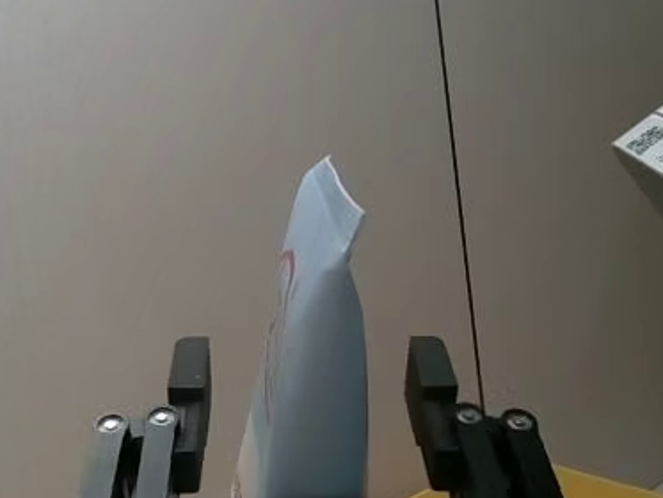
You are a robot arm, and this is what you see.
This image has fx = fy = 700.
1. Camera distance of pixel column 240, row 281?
46.8 cm
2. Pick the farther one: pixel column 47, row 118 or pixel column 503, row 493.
pixel column 47, row 118
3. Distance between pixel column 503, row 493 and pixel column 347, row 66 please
41.5 cm
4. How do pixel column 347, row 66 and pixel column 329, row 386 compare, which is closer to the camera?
pixel column 329, row 386
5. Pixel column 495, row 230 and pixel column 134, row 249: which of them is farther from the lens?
pixel column 495, row 230
